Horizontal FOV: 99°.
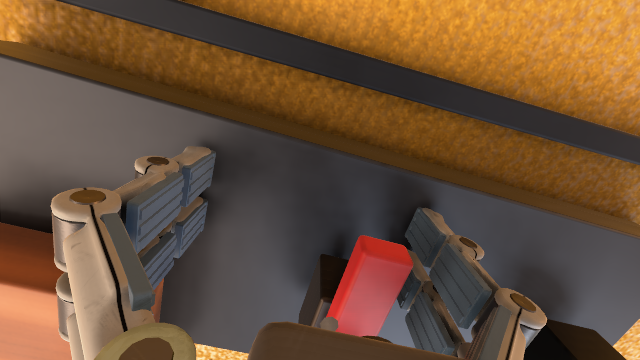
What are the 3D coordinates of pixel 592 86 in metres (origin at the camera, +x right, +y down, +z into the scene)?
(0.166, -0.057, 0.167)

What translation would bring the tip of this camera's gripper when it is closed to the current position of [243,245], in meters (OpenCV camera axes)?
(-0.039, 0.015, 0.012)

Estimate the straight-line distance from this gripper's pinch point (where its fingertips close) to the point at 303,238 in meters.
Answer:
0.016

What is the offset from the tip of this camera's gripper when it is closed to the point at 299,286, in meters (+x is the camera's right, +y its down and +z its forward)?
(-0.007, 0.044, 0.024)

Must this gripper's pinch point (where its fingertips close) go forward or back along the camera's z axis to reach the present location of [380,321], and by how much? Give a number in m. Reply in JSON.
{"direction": "back", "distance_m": 0.040}

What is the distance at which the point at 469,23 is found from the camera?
0.506 feet

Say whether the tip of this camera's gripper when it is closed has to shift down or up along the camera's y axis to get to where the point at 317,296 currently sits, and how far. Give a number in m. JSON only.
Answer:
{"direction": "down", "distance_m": 0.032}

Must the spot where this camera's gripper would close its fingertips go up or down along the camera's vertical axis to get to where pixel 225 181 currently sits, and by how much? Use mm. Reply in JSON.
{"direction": "up", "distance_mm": 22}

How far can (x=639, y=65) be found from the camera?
16.3 cm

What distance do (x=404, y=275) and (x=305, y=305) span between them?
0.248 feet

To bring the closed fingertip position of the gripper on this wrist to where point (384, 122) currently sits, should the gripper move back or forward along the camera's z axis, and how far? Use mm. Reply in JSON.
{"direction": "forward", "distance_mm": 27}

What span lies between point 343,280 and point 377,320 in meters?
0.020

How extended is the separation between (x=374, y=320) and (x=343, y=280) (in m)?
0.019

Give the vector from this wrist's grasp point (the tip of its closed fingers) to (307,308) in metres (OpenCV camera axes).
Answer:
(-0.001, 0.045, -0.002)

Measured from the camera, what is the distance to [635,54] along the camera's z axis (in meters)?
0.161

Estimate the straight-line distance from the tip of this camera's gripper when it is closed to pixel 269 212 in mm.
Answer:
23

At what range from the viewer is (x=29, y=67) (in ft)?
0.408

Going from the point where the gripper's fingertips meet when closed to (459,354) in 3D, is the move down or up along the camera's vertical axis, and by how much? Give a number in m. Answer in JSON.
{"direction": "down", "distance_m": 0.042}

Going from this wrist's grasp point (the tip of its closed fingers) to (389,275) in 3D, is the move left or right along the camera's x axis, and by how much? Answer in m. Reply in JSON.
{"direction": "right", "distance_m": 0.031}

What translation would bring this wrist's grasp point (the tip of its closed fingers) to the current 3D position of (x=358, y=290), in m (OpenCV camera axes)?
(0.020, 0.018, -0.046)
